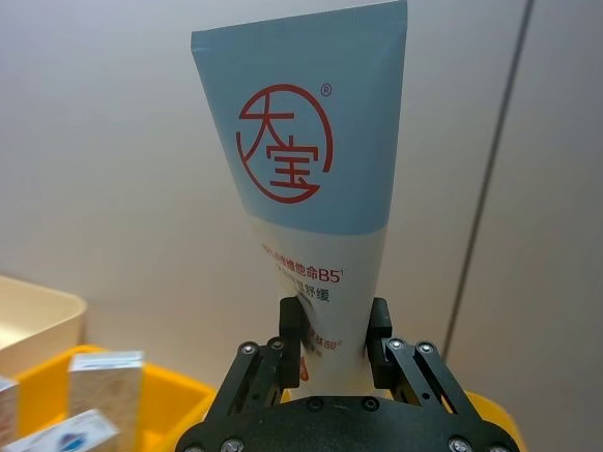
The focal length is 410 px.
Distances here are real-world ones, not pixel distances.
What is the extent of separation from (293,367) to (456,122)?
0.344 m

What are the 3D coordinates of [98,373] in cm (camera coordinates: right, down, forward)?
(-18.2, 13.4, 36.6)

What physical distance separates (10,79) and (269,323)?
0.479 metres

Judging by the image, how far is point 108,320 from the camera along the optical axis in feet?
1.820

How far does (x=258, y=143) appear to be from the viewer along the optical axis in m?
0.139

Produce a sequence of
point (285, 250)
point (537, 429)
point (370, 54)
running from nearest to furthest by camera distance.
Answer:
point (370, 54)
point (285, 250)
point (537, 429)

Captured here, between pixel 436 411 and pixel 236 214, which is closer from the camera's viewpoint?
pixel 436 411

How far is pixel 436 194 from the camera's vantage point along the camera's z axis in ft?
1.381

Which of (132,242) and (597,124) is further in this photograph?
(132,242)

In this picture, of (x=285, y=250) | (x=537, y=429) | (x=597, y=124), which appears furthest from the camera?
(x=537, y=429)

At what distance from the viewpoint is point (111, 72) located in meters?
0.510

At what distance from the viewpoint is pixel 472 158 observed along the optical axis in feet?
1.337

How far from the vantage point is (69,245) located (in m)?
0.558

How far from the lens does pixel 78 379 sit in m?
0.360

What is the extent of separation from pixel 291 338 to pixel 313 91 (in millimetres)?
88

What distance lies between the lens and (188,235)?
1.655 ft

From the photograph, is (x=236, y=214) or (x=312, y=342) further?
(x=236, y=214)

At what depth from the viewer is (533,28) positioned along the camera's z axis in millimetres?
381

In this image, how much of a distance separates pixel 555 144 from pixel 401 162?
0.481ft

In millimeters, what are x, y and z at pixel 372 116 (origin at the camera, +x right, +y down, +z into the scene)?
(21, -33, 121)

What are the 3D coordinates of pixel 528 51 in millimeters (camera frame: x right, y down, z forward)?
(218, -168, 384)

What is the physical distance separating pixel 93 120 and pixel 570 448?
2.183ft
